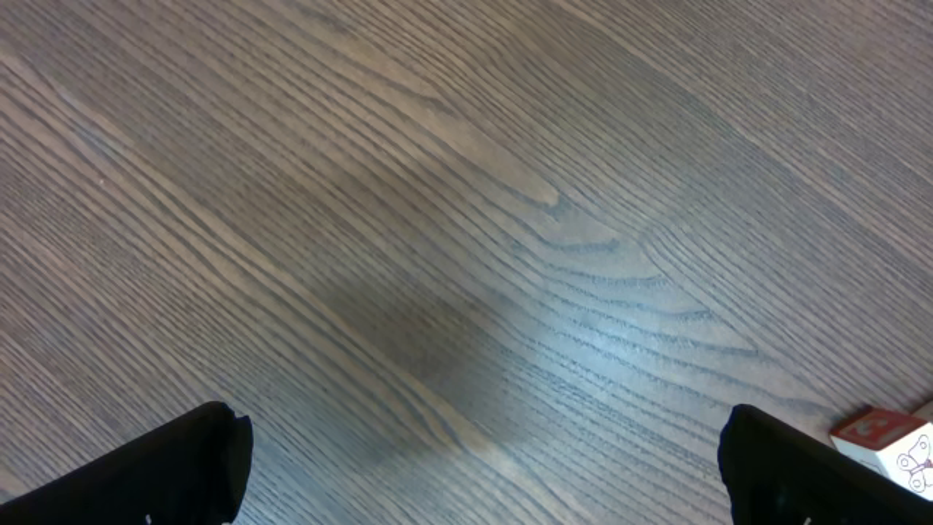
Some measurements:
three-part end effector move to the cube at (882, 438): 199 millimetres right, 102 millimetres down, 95 millimetres forward
